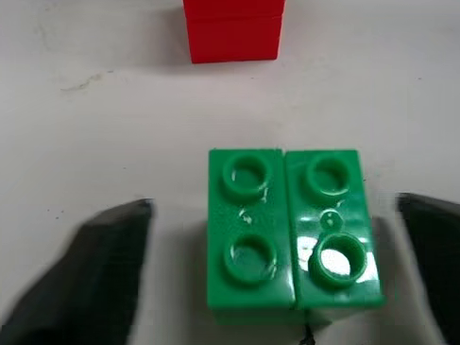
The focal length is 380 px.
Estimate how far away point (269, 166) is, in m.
0.080
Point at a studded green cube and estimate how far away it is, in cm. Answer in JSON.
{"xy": [291, 245], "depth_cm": 7.7}
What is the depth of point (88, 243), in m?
0.072
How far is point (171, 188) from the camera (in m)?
0.109
